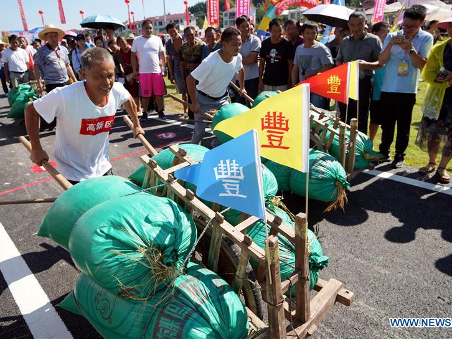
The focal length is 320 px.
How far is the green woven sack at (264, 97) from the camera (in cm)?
486.3
